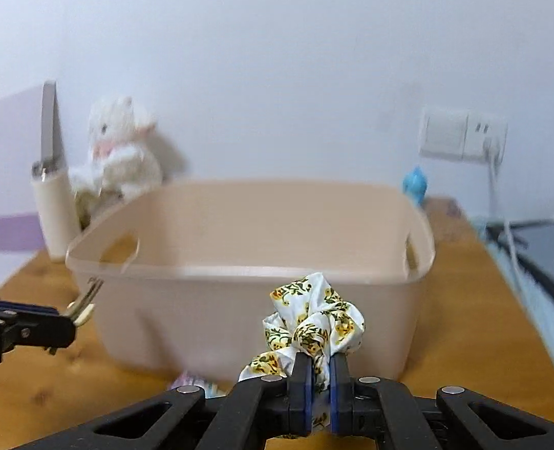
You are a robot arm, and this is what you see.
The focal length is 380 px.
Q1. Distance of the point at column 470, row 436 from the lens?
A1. 60 mm.

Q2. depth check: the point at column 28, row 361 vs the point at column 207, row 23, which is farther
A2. The point at column 207, row 23.

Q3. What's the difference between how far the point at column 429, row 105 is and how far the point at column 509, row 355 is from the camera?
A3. 359 mm.

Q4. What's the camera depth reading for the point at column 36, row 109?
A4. 728 mm.

